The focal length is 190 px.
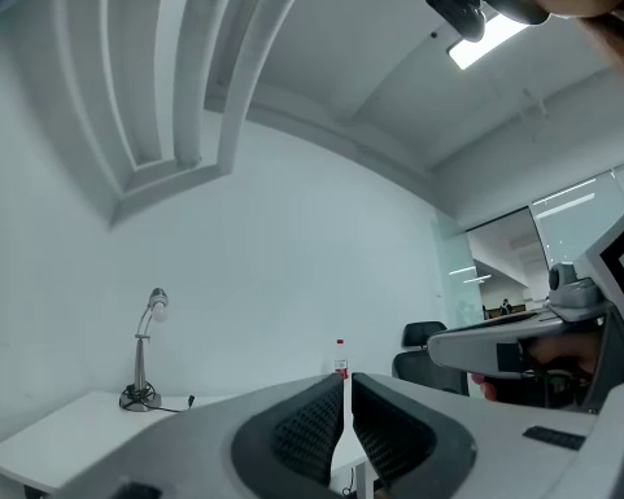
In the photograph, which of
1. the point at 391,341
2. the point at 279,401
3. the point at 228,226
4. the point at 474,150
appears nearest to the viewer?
the point at 279,401

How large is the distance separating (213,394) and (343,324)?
740 millimetres

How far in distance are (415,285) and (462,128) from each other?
233.4cm

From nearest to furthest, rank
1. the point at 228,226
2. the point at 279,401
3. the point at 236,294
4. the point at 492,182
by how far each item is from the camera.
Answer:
the point at 279,401 < the point at 236,294 < the point at 228,226 < the point at 492,182

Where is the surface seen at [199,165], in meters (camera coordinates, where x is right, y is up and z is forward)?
(-0.637, 0.480, 1.037)

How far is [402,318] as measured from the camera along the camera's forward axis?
124.2 cm

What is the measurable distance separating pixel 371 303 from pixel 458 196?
89.43 inches

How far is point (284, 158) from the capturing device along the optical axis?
1.300 meters

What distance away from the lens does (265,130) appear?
4.349ft

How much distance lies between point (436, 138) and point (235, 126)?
2.641m

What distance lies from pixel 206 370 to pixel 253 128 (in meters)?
1.451

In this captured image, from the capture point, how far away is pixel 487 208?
1912 mm

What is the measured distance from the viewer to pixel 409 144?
240.5 cm

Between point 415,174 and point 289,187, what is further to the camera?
point 415,174

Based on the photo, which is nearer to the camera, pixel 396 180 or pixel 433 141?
pixel 396 180

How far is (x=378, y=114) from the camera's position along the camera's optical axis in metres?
2.094

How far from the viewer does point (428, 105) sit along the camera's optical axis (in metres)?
1.860

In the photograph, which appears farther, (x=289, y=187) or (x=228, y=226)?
(x=289, y=187)

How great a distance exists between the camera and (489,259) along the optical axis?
2869mm

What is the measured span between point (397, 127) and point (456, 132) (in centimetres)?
83.1

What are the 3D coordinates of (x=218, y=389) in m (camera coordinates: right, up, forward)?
(-0.429, -0.582, 0.696)

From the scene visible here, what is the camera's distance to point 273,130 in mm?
1358

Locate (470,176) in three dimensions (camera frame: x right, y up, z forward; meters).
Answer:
(2.122, 1.101, 2.146)
